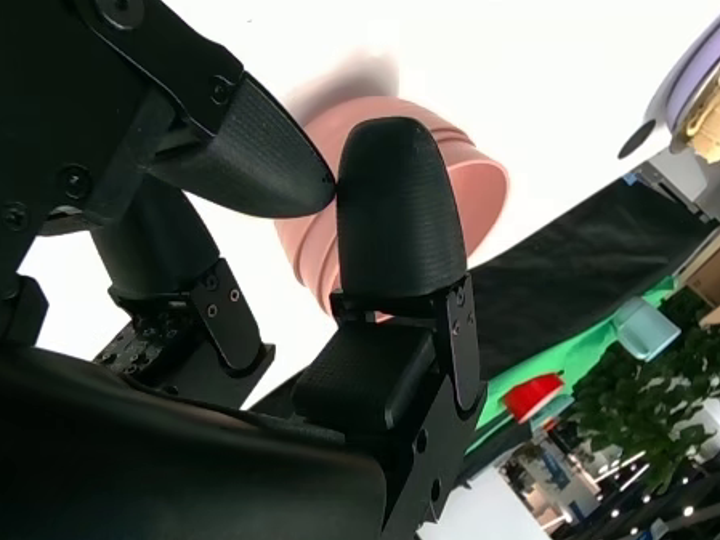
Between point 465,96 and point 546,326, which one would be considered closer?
point 465,96

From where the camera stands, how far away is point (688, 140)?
0.704 m

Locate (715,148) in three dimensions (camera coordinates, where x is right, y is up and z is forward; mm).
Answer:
(396, 136, 682)

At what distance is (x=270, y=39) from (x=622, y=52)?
363 millimetres

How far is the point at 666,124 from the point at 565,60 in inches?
13.78

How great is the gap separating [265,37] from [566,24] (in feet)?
0.803

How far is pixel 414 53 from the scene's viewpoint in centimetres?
35.2

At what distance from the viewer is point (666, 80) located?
63.7 centimetres

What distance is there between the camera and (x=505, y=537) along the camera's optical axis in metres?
1.952

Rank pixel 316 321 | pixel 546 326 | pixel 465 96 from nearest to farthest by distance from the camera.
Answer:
pixel 465 96 → pixel 316 321 → pixel 546 326

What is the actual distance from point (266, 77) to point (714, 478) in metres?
5.408

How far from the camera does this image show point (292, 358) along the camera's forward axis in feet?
1.886

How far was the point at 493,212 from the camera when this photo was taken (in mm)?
387

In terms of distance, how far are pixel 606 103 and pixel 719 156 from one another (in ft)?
0.667

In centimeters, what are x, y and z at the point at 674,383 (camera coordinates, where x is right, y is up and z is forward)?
(177.1, -64.1, 341.0)

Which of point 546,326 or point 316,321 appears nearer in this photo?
point 316,321

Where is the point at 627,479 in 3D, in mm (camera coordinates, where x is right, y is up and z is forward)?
(2152, -1689, 4848)

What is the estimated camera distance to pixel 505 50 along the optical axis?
0.407m

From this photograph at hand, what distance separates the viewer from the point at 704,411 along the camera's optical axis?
353.1cm

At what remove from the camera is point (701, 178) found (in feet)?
6.156

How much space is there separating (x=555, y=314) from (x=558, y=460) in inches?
183.05

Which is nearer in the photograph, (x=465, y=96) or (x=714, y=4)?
(x=465, y=96)

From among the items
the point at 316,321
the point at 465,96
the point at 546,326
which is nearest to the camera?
the point at 465,96
